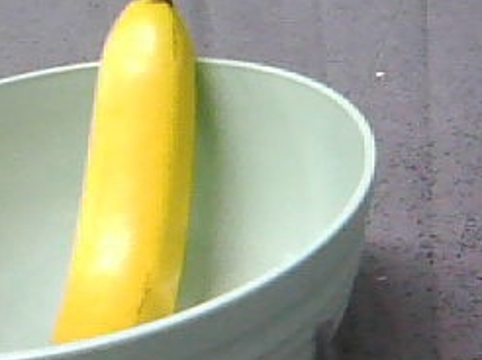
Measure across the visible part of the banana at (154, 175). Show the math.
Real span ~ 4.0 cm
Endpoints: (86, 164), (192, 182)
Span in pixels = sqrt((192 - 86)**2 + (182 - 164)**2) = 108 px
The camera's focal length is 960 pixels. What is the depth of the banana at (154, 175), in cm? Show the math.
Distance = focal length * real span / span in pixels = 960 * 4.0 / 108 = 35.6 cm
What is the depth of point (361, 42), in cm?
67.3
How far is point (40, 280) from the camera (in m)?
0.400
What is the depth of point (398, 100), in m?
0.582
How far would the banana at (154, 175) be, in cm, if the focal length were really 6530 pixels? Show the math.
Distance = focal length * real span / span in pixels = 6530 * 4.0 / 108 = 241.9 cm
